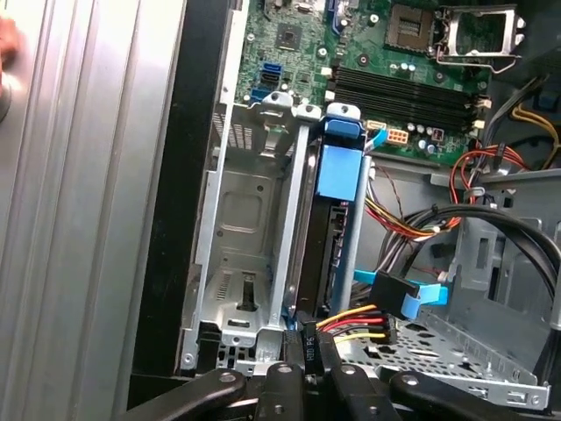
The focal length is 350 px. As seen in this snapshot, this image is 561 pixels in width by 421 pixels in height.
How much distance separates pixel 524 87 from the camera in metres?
0.32

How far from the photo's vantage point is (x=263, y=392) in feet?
0.32

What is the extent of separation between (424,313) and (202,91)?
284 mm

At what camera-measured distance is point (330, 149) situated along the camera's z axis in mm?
178

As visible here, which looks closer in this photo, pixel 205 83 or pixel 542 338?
pixel 205 83

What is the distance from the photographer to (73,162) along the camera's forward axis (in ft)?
1.05

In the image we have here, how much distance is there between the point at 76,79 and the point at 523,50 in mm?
405

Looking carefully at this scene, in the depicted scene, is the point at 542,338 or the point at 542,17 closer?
the point at 542,338

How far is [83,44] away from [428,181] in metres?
0.35

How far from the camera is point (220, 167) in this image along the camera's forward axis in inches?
6.48

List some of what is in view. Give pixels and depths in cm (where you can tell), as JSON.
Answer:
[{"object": "disk", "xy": [332, 254], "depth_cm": 18.5}, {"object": "blue data cable", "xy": [412, 299]}]

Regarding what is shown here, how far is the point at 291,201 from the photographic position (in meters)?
0.18

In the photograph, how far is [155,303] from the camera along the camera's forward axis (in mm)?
156

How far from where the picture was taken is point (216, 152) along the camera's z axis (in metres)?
0.17

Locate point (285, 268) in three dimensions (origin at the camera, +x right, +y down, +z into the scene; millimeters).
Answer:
(3, 28, 182)

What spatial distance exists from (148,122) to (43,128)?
3.76 inches

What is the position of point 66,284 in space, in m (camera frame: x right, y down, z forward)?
(-0.201, 0.066, 0.322)

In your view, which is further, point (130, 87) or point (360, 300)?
point (130, 87)
